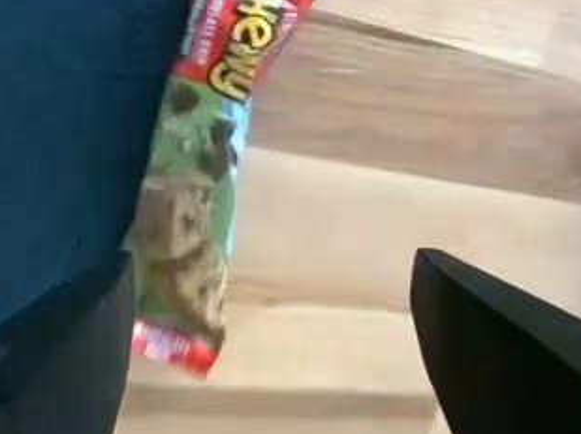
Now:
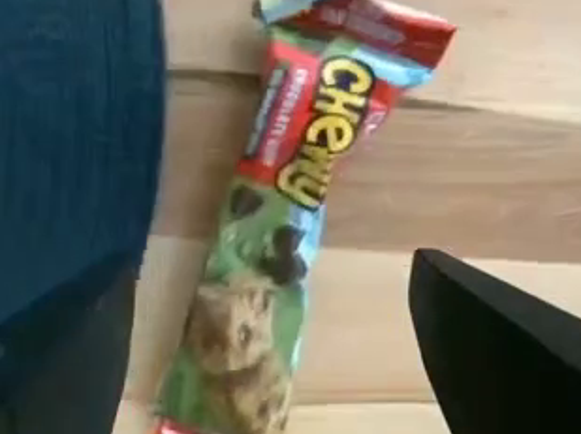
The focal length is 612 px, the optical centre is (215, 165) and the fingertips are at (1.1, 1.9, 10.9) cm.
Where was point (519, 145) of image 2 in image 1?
[479, 82]
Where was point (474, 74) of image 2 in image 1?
[446, 15]
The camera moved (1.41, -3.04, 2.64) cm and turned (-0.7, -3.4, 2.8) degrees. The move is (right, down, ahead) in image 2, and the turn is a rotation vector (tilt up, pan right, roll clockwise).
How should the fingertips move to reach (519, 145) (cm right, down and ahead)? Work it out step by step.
Match in image 1: (479, 82)
Lens distortion: small
Corrected for the turn = (479, 82) rotated by (0.7, 3.4, -2.8) degrees = (519, 58)
Disparity in y = 58 - 145 = -87 px
Pixels from centre = 58 - 165 = -107 px
Depth = (focal length * move down - pixels from centre * move ahead) / disparity = (612 * (-3.04) - (-107) * 2.64) / (-87) = (-1860.48 - (-282.48)) / (-87) = -1578 / (-87) = 18.1 cm
Right of the camera = (x - centre x) * depth / focal length = (519 - 215) * 18.1 / 612 = 9.0 cm
Down from the camera = (y - centre y) * depth / focal length = (145 - 165) * 18.1 / 612 = -0.6 cm
From the fingertips = (right, down, depth) - fingertips = (9.0, -0.6, 18.1) - (1.1, 1.9, 10.9) = (7.9, -2.5, 7.2) cm
Would closing now pinch that exact spot? no
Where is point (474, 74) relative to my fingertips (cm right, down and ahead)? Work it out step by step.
Match in image 1: (446, 15)
Lens distortion: small
Corrected for the turn = (446, 15) rotated by (0.7, 3.4, -2.8) degrees = (481, -9)
Disparity in y = -9 - 74 = -83 px
Pixels from centre = -9 - 165 = -174 px
Depth = (focal length * move down - pixels from centre * move ahead) / disparity = (612 * (-3.04) - (-174) * 2.64) / (-83) = (-1860.48 - (-459.36)) / (-83) = -1401.12 / (-83) = 16.9 cm
Right of the camera = (x - centre x) * depth / focal length = (474 - 215) * 16.9 / 612 = 7.2 cm
Down from the camera = (y - centre y) * depth / focal length = (74 - 165) * 16.9 / 612 = -2.5 cm
From the fingertips = (right, down, depth) - fingertips = (7.2, -2.5, 16.9) - (1.1, 1.9, 10.9) = (6.1, -4.4, 6.0) cm
Would closing now pinch that exact spot? no
